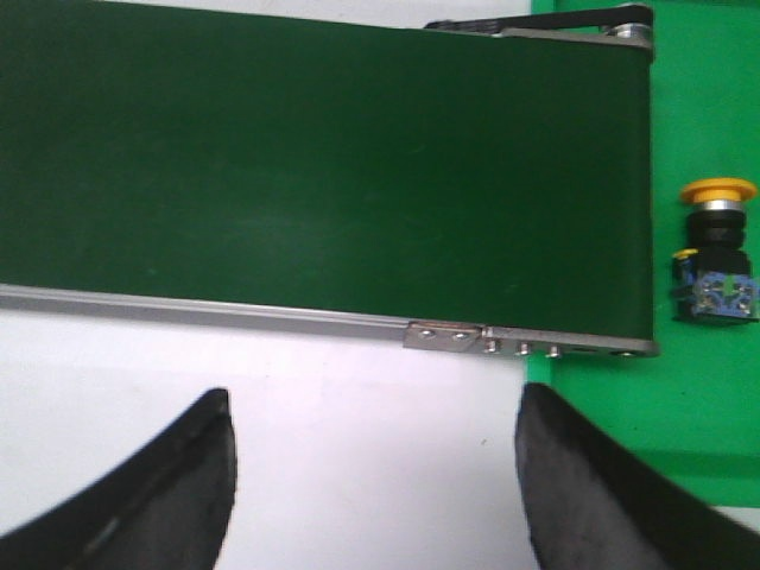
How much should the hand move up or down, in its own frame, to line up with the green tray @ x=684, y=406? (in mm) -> down 109
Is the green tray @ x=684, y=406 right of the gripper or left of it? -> right
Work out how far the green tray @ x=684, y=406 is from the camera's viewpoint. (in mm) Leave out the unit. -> 319
